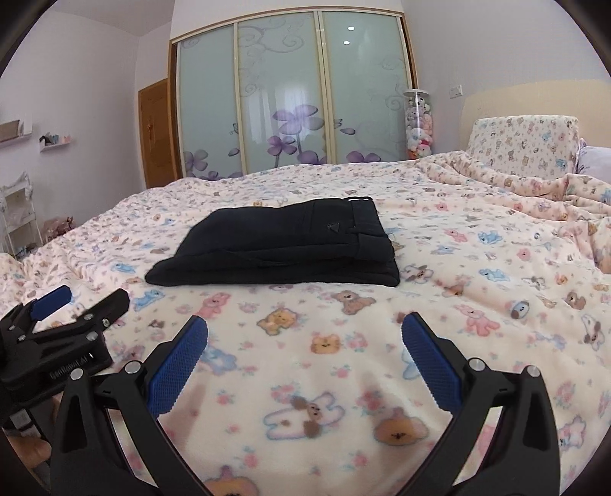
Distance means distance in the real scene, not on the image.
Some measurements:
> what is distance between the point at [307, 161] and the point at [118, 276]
83.5 inches.
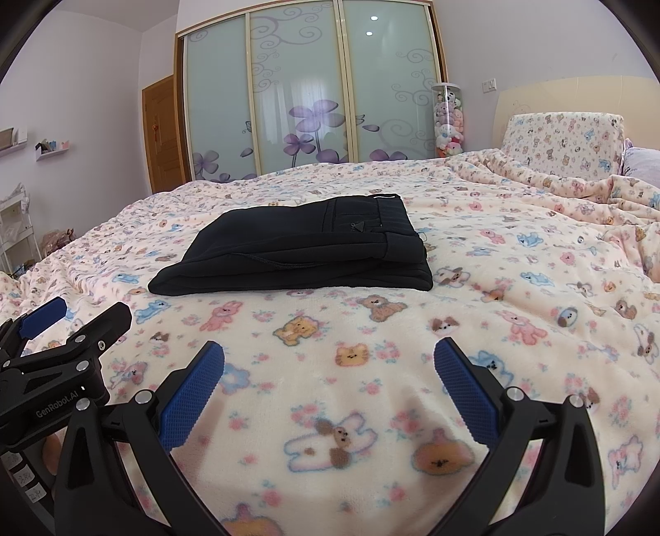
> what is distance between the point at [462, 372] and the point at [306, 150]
90.5 inches.
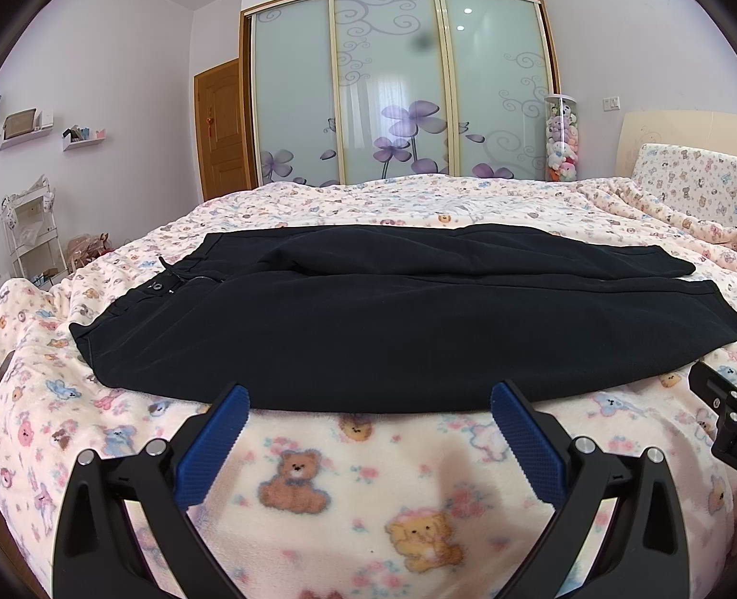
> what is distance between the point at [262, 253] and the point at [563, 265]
17.7 inches.
